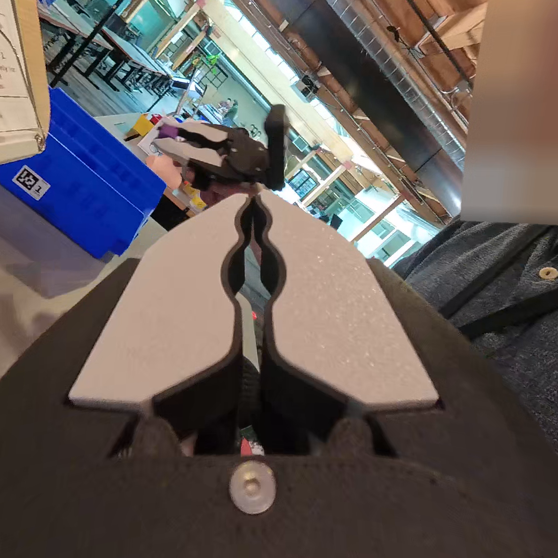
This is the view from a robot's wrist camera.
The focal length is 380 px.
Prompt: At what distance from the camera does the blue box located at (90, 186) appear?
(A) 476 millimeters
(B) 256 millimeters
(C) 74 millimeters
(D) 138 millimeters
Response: (A)

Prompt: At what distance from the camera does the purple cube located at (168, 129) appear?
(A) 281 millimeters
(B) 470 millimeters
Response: (B)

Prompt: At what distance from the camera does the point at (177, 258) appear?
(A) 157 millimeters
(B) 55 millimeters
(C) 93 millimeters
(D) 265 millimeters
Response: (C)

